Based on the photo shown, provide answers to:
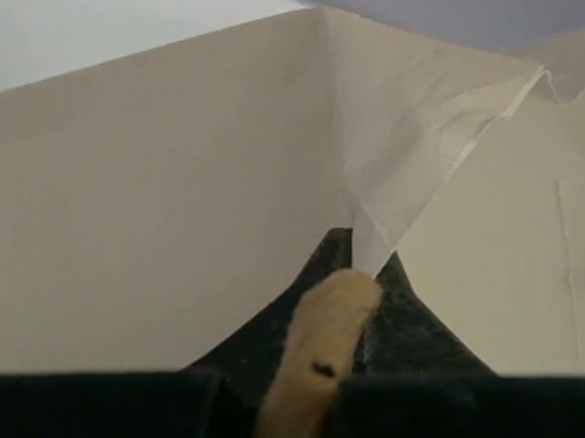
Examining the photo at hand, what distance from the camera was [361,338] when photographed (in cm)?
9.1

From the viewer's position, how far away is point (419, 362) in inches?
3.17

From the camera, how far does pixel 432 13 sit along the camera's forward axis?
633 mm

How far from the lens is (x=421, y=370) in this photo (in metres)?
0.079

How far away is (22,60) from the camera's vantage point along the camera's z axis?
0.419m

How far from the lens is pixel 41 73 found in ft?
1.396

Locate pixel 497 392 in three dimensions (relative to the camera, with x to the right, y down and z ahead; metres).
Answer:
(0.010, 0.009, 0.033)

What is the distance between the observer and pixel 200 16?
1.693 feet

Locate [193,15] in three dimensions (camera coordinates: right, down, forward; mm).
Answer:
(-71, -150, 511)

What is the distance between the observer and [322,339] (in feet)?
0.293

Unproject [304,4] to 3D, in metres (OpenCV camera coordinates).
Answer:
(0.011, -0.190, 0.604)

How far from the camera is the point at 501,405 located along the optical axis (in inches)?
1.30
